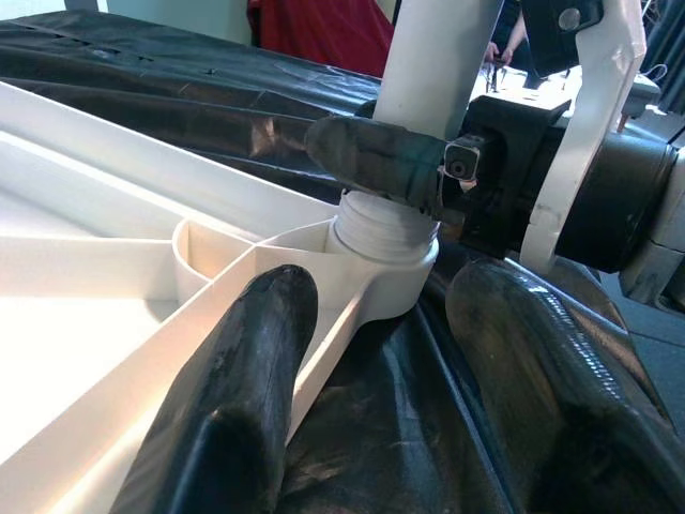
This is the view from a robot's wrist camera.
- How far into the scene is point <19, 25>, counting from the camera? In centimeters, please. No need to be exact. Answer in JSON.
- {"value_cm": 49}
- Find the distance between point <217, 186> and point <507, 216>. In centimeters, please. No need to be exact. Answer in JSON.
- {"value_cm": 15}
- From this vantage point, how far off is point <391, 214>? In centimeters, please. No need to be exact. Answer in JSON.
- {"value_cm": 17}
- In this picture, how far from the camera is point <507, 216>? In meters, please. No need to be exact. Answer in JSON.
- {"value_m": 0.15}
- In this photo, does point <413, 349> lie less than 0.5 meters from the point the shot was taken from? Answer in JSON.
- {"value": true}
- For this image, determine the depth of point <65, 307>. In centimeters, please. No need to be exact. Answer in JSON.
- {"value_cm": 17}
